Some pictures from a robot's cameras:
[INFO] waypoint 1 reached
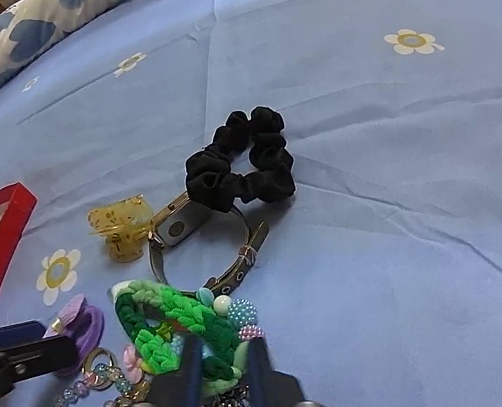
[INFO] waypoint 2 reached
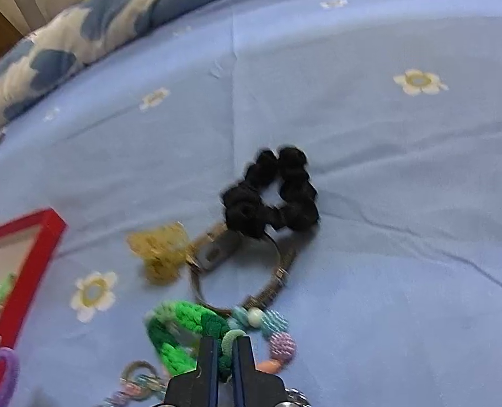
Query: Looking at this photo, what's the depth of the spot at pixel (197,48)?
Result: Approximately 0.536 m
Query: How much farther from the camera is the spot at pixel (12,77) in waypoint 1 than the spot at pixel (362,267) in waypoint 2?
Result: 0.554 m
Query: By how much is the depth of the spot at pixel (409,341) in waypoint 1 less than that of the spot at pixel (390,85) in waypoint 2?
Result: 0.171 m
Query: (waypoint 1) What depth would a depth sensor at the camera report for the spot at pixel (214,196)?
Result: Approximately 0.174 m
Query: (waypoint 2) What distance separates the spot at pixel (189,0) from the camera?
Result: Approximately 0.704 m
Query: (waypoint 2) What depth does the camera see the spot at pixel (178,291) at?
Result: Approximately 0.208 m
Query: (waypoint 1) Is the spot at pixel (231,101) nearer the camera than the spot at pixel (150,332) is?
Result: No
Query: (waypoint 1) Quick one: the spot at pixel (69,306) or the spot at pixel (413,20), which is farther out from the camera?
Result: The spot at pixel (413,20)
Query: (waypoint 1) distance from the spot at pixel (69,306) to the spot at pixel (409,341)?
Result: Approximately 0.180 m
